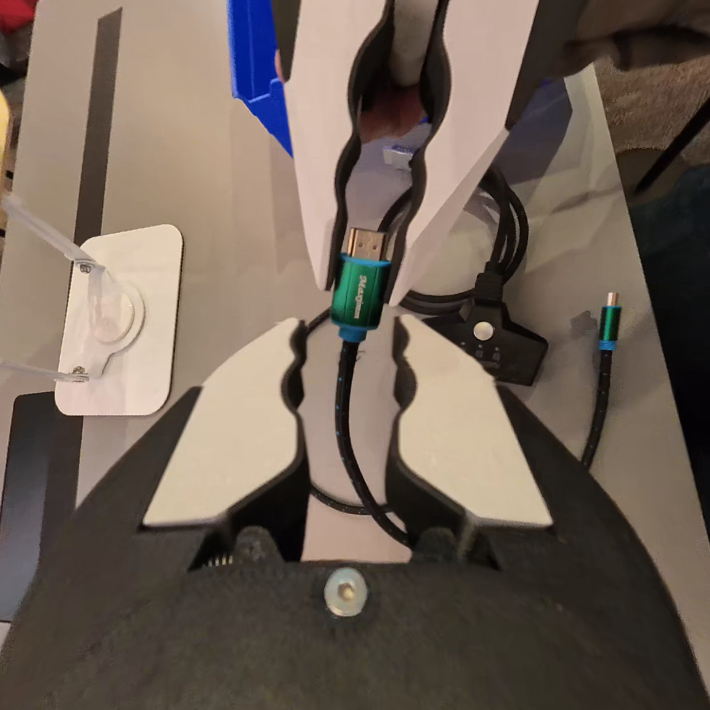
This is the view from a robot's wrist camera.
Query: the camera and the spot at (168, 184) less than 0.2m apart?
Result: no
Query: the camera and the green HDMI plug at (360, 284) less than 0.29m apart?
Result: yes
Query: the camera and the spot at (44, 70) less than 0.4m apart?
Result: no
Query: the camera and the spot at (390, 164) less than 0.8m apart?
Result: yes
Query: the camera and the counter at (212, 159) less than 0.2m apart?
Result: no
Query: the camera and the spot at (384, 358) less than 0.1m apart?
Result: no
